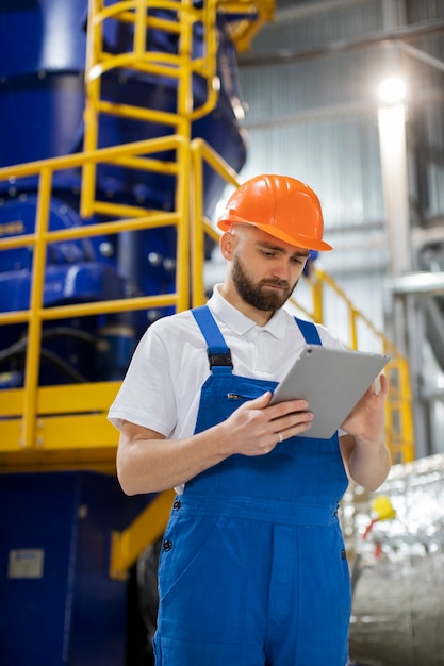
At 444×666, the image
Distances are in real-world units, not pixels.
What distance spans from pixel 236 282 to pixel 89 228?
6.83 ft

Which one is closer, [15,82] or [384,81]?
[15,82]

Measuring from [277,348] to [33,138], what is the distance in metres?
3.47

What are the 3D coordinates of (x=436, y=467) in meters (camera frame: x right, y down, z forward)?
(1.05, 0.66, 3.95)

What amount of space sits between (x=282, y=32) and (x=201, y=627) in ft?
56.6

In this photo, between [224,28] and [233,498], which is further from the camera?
[224,28]

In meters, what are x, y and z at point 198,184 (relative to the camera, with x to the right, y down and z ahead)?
(-0.12, -0.75, 4.07)

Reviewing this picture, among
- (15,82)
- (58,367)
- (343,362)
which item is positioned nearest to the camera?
(343,362)

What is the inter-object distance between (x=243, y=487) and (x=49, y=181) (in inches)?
111

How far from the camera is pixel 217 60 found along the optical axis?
5758 mm

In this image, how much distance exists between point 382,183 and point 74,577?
1337cm

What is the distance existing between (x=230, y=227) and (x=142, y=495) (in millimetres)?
2569

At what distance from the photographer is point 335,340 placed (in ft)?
7.84

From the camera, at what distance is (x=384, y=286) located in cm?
1391

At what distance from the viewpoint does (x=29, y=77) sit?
5.17 m

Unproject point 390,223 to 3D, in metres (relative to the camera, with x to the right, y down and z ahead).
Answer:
(3.15, -2.04, 15.06)

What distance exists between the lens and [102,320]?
4.69m

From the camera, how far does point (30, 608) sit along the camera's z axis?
4.00 meters

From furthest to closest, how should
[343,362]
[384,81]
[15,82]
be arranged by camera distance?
1. [384,81]
2. [15,82]
3. [343,362]

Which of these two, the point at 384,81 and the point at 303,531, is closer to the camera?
the point at 303,531

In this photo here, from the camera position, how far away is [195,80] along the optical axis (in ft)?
17.3

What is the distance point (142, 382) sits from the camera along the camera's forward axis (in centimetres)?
209

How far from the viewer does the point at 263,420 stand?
1834 millimetres
